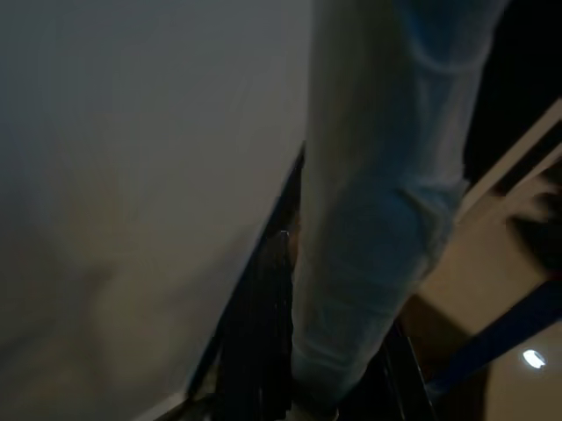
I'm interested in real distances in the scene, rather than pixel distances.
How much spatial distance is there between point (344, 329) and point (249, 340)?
0.066ft

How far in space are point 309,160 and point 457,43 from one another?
0.085ft

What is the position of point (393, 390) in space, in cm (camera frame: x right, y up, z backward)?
(1.9, -3.2, -6.2)

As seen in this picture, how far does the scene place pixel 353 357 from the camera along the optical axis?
0.061m

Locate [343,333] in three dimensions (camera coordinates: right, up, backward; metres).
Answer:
(0.010, -0.020, -0.059)

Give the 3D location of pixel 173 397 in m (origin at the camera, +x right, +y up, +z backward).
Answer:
(-0.160, -0.272, -0.512)

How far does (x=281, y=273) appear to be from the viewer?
8.0cm

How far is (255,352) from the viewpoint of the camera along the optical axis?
6.7cm

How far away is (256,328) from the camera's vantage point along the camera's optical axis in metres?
0.070

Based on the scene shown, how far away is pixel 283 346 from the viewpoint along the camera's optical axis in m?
0.068

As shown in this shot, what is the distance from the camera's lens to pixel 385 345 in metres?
0.066

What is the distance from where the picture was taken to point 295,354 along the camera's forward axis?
0.065 metres

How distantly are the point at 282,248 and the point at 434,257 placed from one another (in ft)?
0.135

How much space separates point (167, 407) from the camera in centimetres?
51.2

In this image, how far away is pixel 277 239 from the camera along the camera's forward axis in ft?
0.305
